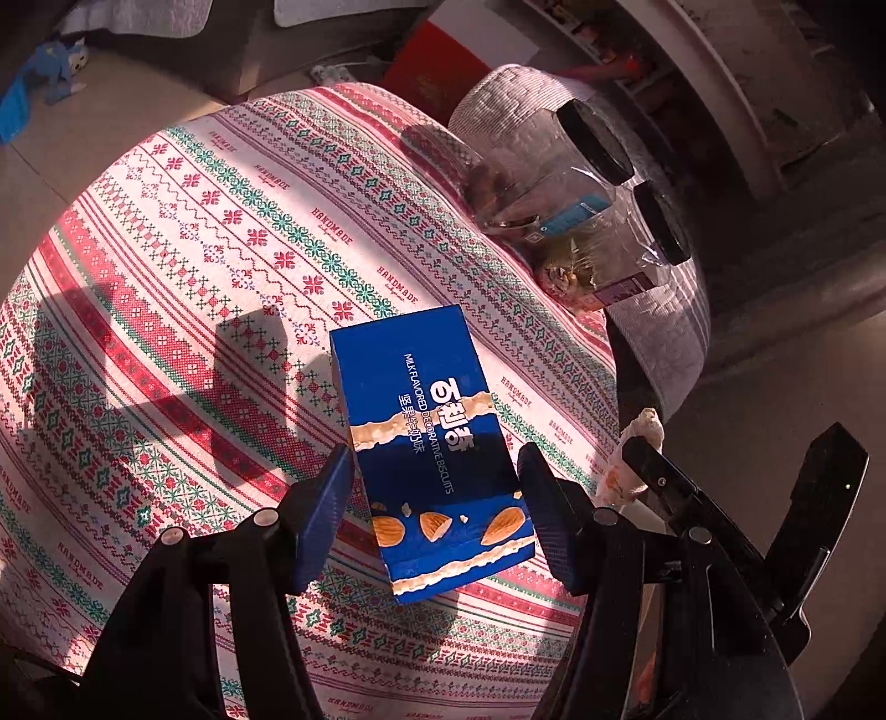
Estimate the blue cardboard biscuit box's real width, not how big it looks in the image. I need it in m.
0.052 m.
